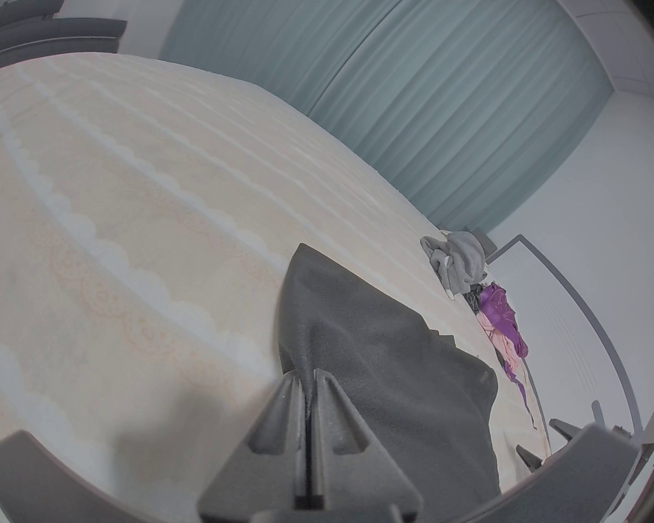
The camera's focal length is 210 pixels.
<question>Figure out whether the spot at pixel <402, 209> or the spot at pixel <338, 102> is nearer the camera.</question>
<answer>The spot at pixel <402, 209></answer>
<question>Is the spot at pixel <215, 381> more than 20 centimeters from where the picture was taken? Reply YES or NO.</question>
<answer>NO</answer>
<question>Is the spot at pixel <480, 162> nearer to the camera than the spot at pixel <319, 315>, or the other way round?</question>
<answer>The spot at pixel <319, 315></answer>
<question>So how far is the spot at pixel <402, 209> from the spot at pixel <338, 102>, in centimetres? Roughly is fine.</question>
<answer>Around 103 centimeters</answer>
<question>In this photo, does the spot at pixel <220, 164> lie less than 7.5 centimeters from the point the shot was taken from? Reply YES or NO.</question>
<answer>NO</answer>
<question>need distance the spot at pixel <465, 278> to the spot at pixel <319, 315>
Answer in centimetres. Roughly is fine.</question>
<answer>Around 42 centimeters</answer>
